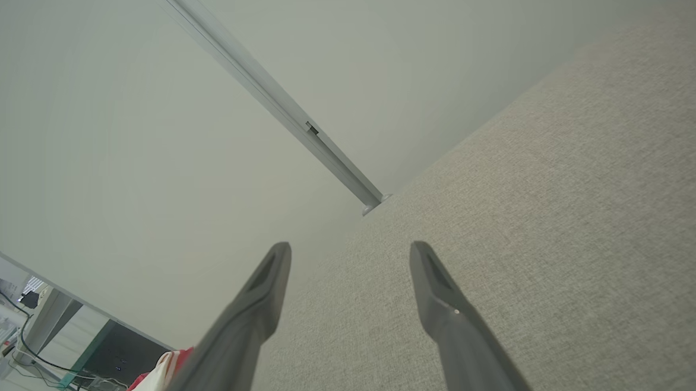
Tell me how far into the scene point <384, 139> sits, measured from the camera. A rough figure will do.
69 centimetres
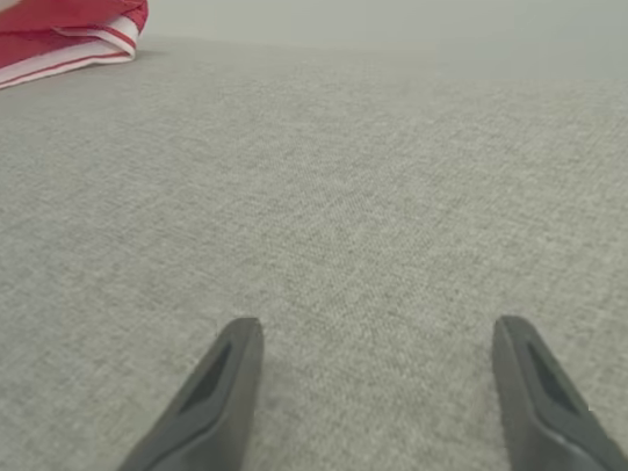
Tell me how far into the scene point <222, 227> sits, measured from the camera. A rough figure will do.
18 centimetres
